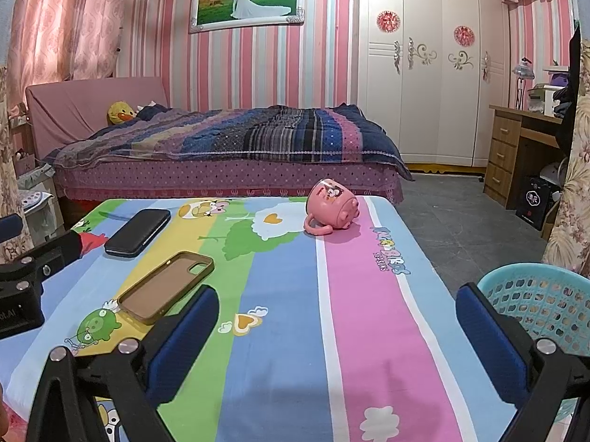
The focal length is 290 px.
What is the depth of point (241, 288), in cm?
34.8
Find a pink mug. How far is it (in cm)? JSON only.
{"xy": [332, 209], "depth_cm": 48.3}
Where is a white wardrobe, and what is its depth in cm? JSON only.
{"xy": [429, 61], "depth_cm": 234.2}
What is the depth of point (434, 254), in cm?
135.6
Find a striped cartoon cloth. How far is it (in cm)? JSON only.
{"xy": [288, 362], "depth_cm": 24.7}
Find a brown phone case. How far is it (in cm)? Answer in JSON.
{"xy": [165, 287], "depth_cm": 32.8}
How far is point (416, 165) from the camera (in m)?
2.69
